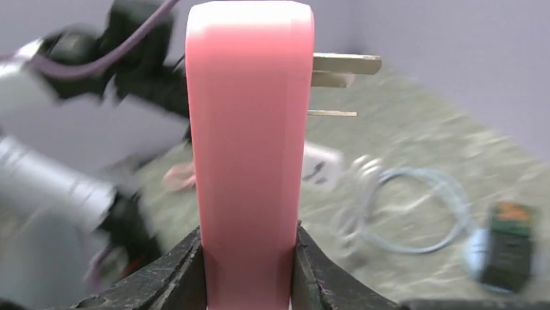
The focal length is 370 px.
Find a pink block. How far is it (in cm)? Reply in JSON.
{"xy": [249, 51], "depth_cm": 8.3}
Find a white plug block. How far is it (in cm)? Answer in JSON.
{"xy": [323, 163], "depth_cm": 49.4}
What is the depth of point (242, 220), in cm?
11.0
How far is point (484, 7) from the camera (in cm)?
66.2
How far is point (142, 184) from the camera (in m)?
0.90
